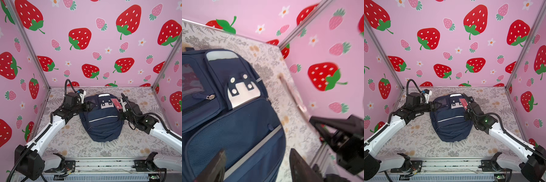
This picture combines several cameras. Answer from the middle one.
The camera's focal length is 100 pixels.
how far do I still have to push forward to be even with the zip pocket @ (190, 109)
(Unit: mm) 134 millimeters.
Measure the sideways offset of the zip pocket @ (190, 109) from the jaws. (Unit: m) 0.151 meters to the left.
